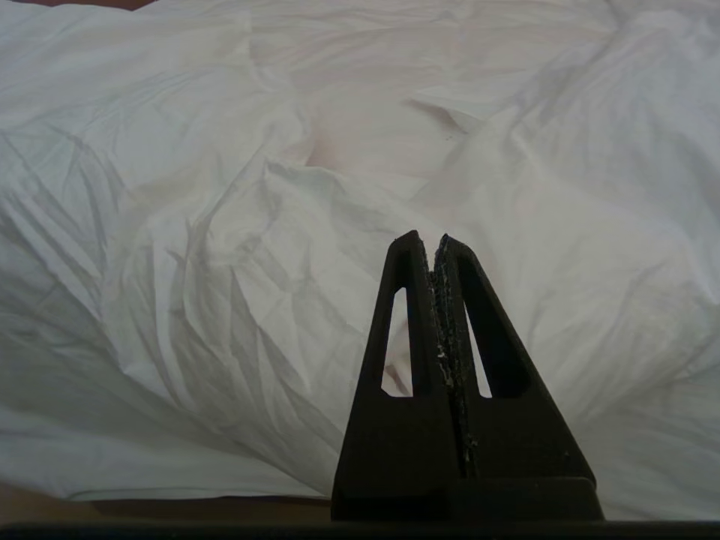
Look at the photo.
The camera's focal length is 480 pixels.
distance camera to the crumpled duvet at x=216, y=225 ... 353 millimetres
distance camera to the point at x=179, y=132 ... 426 millimetres
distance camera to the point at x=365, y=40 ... 893 millimetres
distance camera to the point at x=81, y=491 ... 573 millimetres
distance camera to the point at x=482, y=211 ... 356 millimetres
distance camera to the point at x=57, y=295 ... 425 millimetres
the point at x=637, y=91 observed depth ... 376 millimetres
